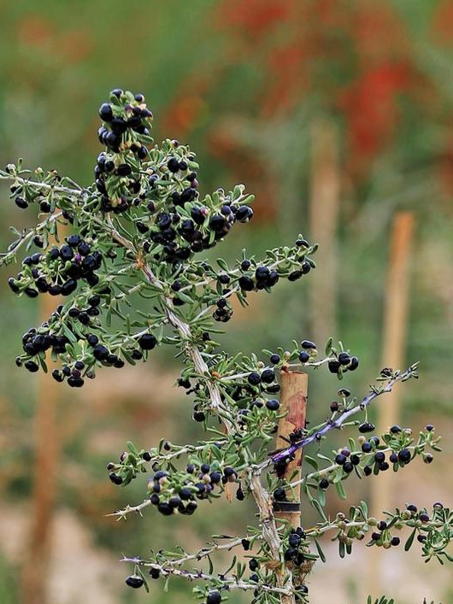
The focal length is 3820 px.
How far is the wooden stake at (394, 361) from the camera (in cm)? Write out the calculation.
Endpoints: (403, 210), (380, 511)
Real size: about 39.5 cm
Size in the image = sqrt((403 - 380)^2 + (511 - 210)^2) = 302 px
Distance from the camera = focal length * real size / size in the image = 3820 * 39.5 / 302 = 499.6 cm
